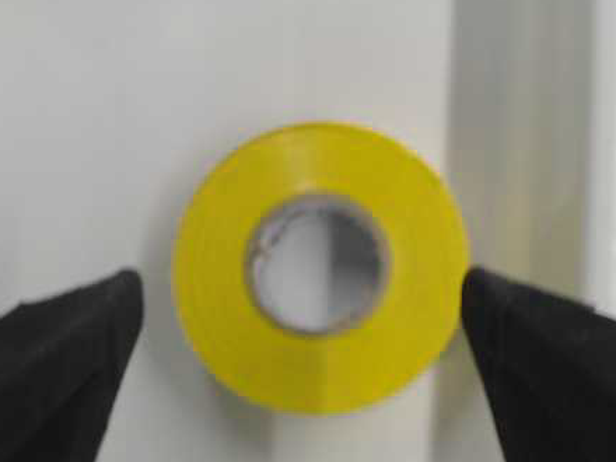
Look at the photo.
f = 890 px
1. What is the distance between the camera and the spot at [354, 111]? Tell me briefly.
It's about 248 millimetres away.
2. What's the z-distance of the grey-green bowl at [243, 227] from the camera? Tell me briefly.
The camera can't see the grey-green bowl from here.
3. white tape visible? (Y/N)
N
